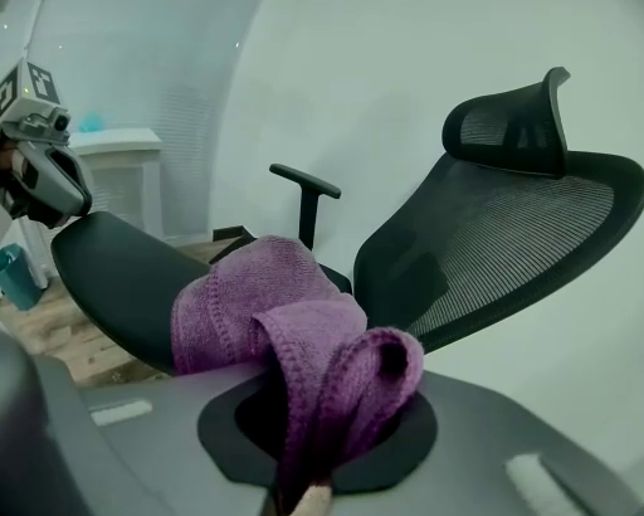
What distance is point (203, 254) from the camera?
4.231 feet

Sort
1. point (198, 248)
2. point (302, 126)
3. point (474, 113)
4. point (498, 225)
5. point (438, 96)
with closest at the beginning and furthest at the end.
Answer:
point (498, 225) → point (474, 113) → point (438, 96) → point (302, 126) → point (198, 248)

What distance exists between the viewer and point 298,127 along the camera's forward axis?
0.953 meters

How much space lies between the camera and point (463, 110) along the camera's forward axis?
0.312m

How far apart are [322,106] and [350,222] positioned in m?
0.633

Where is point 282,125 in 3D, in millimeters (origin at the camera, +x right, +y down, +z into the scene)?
(-245, -811, 1027)

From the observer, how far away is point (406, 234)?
0.417 metres

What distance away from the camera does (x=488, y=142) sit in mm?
286

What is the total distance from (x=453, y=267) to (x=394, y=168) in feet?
1.779

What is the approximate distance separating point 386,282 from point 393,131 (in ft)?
2.037

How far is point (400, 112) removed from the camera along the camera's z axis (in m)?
0.609

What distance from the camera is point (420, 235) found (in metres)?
0.371

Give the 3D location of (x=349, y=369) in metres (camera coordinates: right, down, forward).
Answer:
(0.011, 0.045, 0.070)

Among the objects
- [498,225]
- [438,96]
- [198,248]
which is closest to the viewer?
[498,225]

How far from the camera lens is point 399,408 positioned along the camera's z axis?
60mm

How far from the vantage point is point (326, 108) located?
2.693ft

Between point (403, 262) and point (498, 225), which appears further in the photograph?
point (403, 262)

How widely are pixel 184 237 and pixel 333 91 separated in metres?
1.346

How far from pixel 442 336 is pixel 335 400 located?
0.648ft

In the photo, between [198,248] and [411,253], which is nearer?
[411,253]

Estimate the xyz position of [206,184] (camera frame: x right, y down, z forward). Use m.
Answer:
(-0.772, -0.495, 1.135)

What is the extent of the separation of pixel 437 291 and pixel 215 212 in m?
1.450

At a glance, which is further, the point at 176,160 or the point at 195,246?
the point at 195,246
